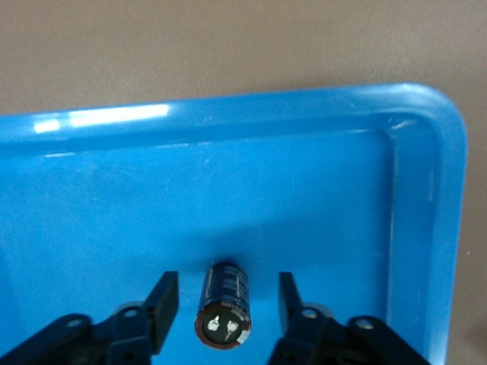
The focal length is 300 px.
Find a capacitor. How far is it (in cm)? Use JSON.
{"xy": [222, 323], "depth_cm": 15.3}
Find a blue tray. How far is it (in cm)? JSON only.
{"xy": [332, 186], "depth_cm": 18.7}
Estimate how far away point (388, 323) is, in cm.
21.0
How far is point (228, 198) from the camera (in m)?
0.19
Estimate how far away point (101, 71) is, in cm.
17.0
